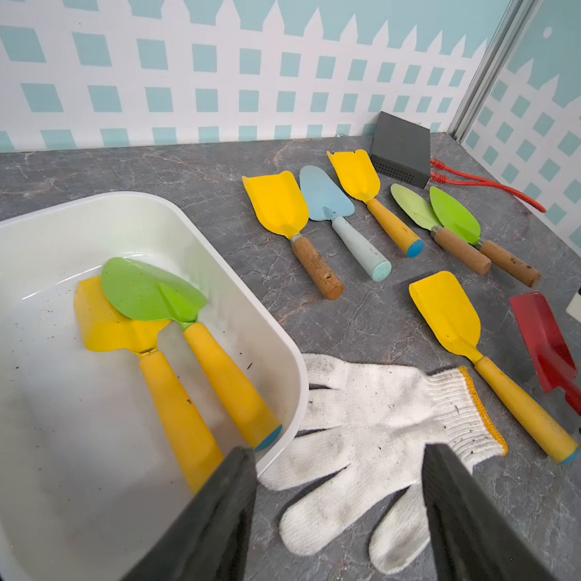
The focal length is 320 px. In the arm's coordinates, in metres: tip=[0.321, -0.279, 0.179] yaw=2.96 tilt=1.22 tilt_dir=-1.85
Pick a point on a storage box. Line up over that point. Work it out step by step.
Storage box: pixel (15, 235)
Going straight down, the gripper lands at: (276, 538)
Error right in the image ≈ -0.216 m
Error up in the image ≈ 0.159 m
Image right, in the arm's axes = (cos(yaw), sin(yaw)) = (cos(2.96), sin(2.96)) = (-0.984, 0.181)
Image up, in the arm's axes = (-sin(yaw), cos(yaw)) = (-0.181, -0.984)
Move = error right · image right + error up · image up = -0.216 · (-0.984, 0.181) + 0.159 · (-0.181, -0.984) = (0.184, -0.196) m
New position = tip + move = (0.321, -0.279) + (0.184, -0.196) = (0.505, -0.475) m
Length of the move = √(0.184² + (-0.196)²) = 0.269 m
Lined up before moving (within 0.02 m)? 0.269 ≥ 0.02, so no
